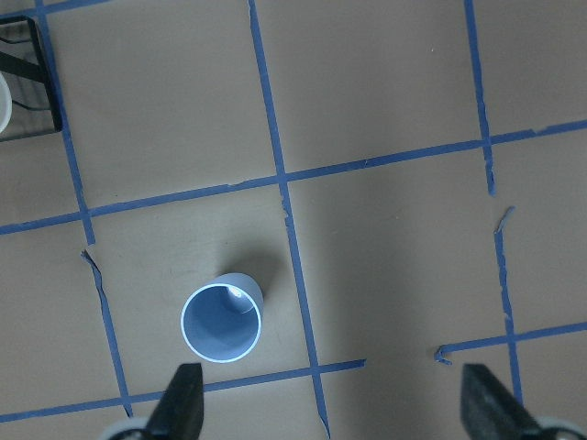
The actual distance between the spot at (215,184) and the cup at (221,321) is close to 0.160 meters.
In camera coordinates, the spot at (151,150) has a depth of 0.503 meters.
The cup at (221,321) sits 0.492 meters from the camera.
The real-world distance between the spot at (197,14) and the spot at (378,134) is approximately 0.249 meters.
